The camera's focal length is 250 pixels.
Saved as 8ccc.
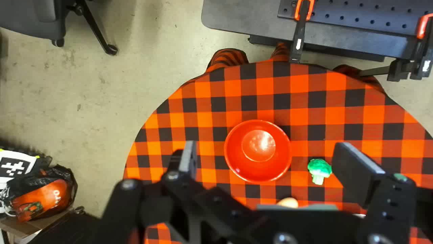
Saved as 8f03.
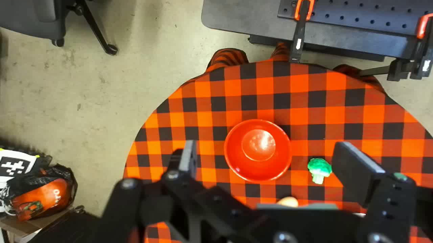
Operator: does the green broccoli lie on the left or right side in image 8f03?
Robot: right
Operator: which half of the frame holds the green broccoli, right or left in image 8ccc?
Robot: right
